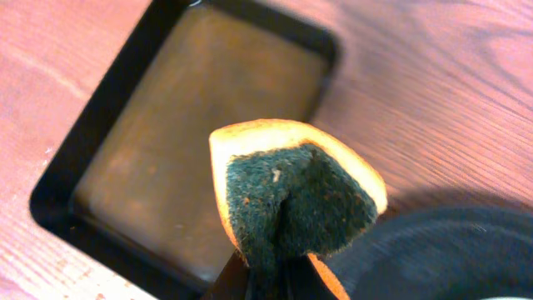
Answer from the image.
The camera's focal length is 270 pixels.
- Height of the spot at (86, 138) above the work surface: 0.9 inches.
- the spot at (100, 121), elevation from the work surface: 0.7 inches.
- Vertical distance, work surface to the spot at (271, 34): 0.0 inches.
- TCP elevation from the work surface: 6.4 inches.
